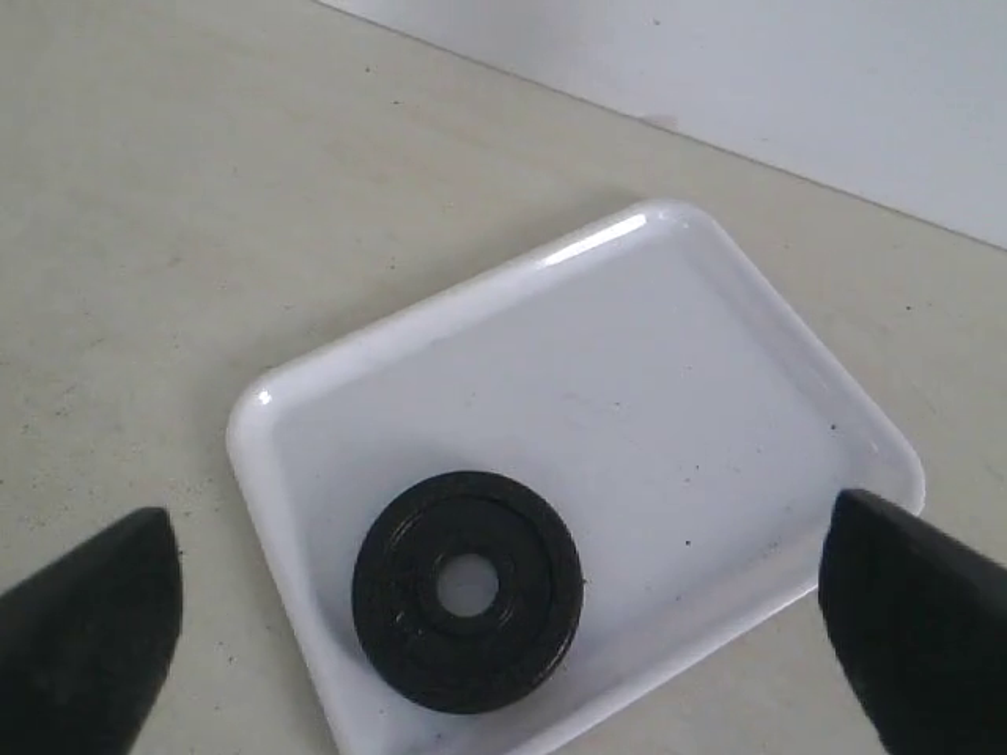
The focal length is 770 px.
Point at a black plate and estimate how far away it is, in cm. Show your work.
Position in the image: (468, 590)
Opposite edges: (468, 472), (468, 713)
Size in the image = 713 - 472 = 241 px
True size ≈ 9.6 cm
Distance = focal length · true size / size in the image = 770 · 9.6 / 241 = 30.7 cm
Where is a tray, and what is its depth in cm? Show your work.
Position in the image: (630, 379)
Opposite edges: (288, 617), (840, 363)
Size in the image = √((840 - 288)² + (617 - 363)²) = 608 px
True size ≈ 27.4 cm
Distance = focal length · true size / size in the image = 770 · 27.4 / 608 = 34.7 cm
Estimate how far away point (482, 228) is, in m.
0.437
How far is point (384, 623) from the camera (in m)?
0.315
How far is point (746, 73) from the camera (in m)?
0.405
